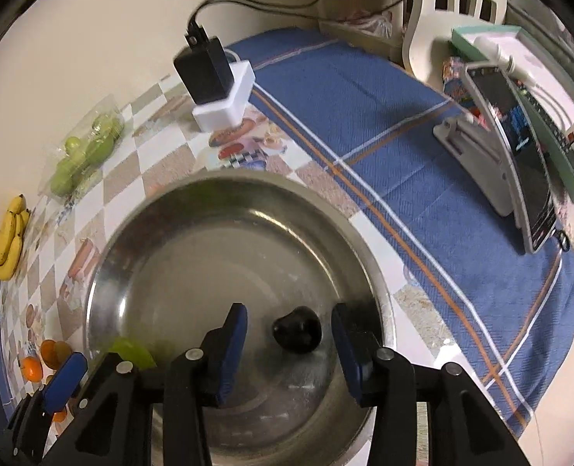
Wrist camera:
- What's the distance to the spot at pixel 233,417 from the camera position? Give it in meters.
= 0.126
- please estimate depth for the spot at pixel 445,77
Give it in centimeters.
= 21.3
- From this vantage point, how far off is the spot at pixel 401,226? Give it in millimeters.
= 160
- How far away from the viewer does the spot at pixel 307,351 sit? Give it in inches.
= 4.9
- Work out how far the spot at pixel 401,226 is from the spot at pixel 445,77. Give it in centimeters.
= 24.7
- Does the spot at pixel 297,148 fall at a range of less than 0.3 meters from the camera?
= Yes
